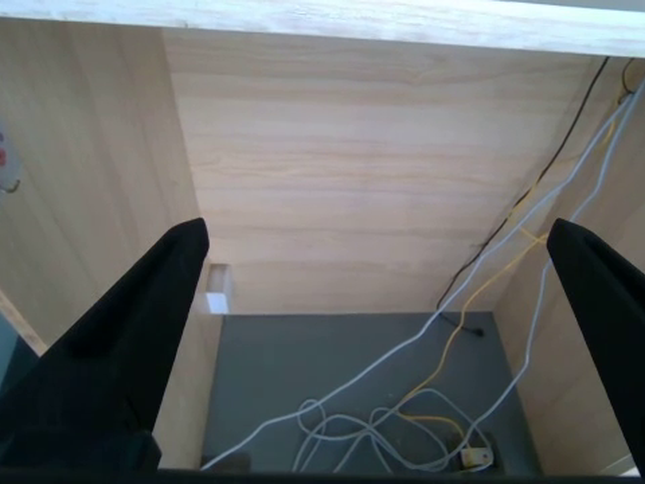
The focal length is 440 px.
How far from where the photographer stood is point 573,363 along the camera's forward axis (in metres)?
0.819

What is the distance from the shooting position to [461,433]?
95.2 centimetres

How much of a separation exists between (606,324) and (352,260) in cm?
86.6

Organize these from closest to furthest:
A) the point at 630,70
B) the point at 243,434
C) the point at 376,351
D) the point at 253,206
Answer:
the point at 630,70
the point at 253,206
the point at 243,434
the point at 376,351

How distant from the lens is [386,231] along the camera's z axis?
905 mm

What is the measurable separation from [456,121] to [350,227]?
0.289m

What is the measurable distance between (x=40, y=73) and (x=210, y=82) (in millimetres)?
326

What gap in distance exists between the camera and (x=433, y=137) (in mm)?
745

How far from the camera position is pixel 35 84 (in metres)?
0.337

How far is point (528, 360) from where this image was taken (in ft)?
3.176

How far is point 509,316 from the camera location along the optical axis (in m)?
1.041

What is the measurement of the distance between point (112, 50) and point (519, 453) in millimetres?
1028

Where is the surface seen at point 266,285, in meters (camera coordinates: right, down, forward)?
(-0.124, 0.102, 1.007)

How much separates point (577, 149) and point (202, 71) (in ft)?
2.066

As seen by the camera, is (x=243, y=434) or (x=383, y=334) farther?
(x=383, y=334)

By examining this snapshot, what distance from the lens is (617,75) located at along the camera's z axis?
663mm

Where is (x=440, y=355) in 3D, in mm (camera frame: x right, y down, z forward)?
(282, 277, 1053)

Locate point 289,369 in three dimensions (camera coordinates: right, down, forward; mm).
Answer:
(-75, 294, 1020)

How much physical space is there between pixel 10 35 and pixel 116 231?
204 millimetres

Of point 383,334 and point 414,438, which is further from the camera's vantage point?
point 383,334

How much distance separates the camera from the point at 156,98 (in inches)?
23.08

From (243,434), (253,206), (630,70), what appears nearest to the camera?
(630,70)

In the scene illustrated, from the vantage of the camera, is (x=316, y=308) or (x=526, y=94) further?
(x=316, y=308)
